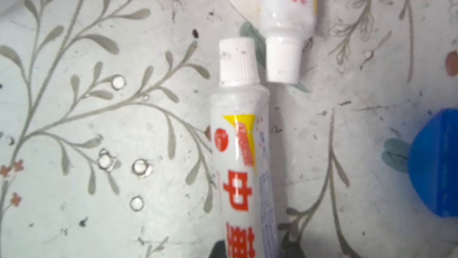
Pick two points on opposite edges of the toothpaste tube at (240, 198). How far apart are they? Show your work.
Real size ≈ 1.6 cm
Opposite edges: (221, 200), (272, 196)
Apparent size = √((272 - 221)² + (200 - 196)²) = 51 px
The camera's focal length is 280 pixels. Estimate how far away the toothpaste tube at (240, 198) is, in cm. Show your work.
Depth = focal length × real size / apparent size = 280 × 1.6 / 51 = 8.8 cm
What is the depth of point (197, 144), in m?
0.10
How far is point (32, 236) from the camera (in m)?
0.10
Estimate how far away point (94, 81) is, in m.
0.10
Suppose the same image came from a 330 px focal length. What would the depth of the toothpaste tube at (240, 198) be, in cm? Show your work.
Depth = focal length × real size / apparent size = 330 × 1.6 / 51 = 10.4 cm
